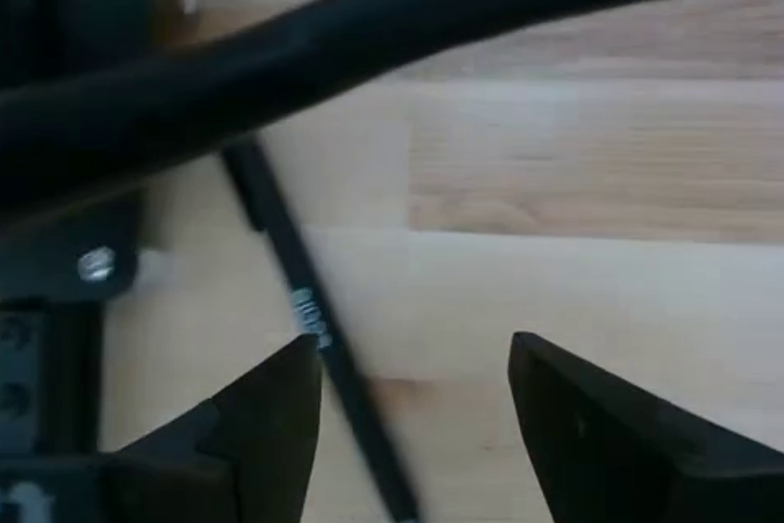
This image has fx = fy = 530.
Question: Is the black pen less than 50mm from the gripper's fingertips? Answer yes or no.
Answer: No

